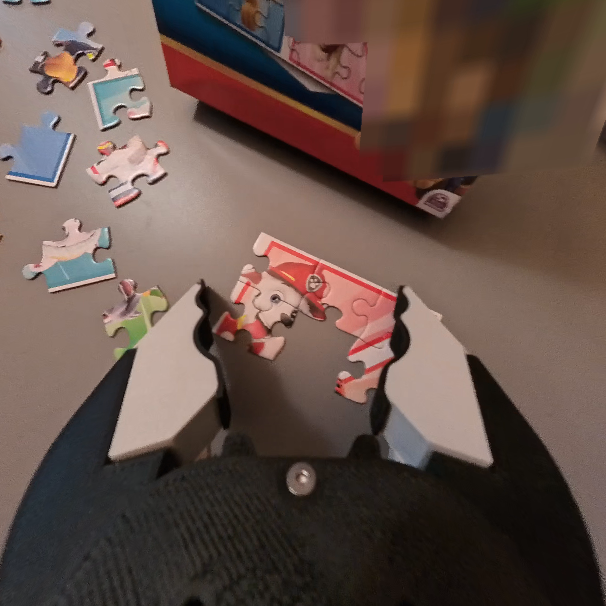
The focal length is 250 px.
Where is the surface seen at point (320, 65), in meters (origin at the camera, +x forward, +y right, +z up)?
(0.112, 0.008, 0.105)

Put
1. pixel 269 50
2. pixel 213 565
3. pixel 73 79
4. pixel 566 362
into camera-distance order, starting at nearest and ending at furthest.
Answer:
pixel 213 565, pixel 269 50, pixel 566 362, pixel 73 79

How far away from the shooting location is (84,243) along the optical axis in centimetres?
15.2

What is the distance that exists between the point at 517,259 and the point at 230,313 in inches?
6.89

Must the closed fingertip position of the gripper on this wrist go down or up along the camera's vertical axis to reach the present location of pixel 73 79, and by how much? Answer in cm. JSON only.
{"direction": "up", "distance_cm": 13.5}

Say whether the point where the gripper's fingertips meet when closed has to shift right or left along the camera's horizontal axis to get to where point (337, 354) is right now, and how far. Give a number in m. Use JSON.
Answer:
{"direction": "right", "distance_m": 0.020}

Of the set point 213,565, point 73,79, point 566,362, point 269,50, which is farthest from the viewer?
point 73,79

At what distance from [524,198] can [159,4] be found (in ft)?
0.74

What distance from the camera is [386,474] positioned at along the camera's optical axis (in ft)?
0.17

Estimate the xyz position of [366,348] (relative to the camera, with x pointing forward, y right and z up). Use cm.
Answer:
(14.5, 3.6, -2.6)

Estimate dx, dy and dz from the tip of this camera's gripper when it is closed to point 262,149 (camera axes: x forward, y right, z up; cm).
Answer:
(1.1, -2.6, 8.4)

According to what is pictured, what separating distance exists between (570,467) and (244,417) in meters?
0.18

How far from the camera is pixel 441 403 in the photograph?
0.07 meters

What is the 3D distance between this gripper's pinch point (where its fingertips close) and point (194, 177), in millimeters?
95

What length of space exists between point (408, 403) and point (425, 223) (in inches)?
4.97

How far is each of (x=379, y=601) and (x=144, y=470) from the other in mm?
49

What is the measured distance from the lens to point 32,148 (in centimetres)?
16.1

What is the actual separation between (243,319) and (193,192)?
0.285ft

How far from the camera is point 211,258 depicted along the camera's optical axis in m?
0.15

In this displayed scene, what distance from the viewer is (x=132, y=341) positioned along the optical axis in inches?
5.69

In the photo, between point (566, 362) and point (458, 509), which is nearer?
point (458, 509)

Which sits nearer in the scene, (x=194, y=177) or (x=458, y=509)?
(x=458, y=509)

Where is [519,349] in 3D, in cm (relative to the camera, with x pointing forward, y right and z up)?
(14.5, 12.3, -2.7)

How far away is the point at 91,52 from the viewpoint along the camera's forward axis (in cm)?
17.2

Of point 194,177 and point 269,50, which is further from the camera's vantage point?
point 194,177

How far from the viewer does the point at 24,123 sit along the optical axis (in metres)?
0.17

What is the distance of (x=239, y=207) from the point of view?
0.519ft
